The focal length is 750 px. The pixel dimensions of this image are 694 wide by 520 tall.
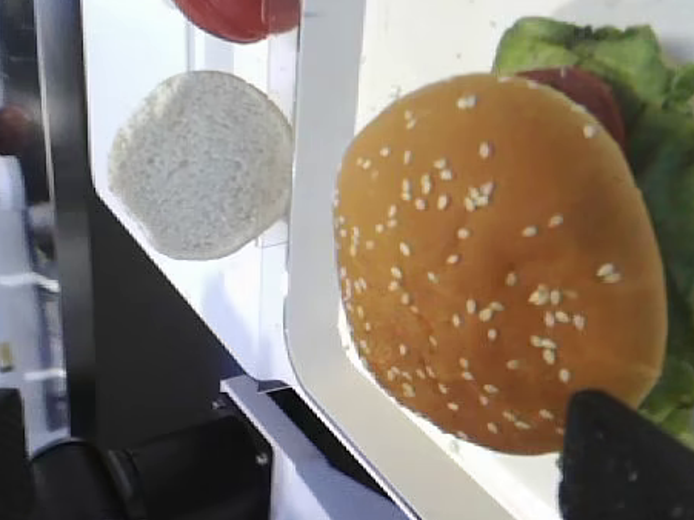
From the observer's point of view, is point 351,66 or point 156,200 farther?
point 156,200

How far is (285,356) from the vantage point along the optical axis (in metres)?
0.41

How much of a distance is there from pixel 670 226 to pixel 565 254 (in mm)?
41

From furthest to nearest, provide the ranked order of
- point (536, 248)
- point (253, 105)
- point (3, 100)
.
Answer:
1. point (3, 100)
2. point (253, 105)
3. point (536, 248)

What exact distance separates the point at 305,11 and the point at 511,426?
187 mm

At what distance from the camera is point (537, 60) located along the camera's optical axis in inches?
7.84

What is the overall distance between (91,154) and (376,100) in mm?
512

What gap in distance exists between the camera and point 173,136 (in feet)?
1.06

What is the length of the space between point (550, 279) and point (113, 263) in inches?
28.18

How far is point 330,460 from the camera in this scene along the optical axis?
51.2 cm

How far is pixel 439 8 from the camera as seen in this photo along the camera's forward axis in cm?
25.8

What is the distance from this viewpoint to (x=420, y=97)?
174 millimetres

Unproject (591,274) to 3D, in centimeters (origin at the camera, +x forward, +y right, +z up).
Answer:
(14.9, 4.7, -0.3)

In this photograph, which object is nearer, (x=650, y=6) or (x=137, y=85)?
(x=650, y=6)

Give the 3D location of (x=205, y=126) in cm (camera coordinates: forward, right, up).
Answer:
(32.7, -6.2, 5.9)

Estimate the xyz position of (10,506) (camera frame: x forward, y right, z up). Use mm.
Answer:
(110, -50, -36)

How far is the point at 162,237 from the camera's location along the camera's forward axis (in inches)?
13.36

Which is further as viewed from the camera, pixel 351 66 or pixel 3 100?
pixel 3 100

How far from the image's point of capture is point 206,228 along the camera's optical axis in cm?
34.5

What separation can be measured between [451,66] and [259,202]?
125 mm

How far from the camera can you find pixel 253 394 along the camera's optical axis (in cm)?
55.9

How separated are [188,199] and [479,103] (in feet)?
0.67

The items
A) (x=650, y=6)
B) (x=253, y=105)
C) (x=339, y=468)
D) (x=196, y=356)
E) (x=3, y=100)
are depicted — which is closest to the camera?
(x=650, y=6)
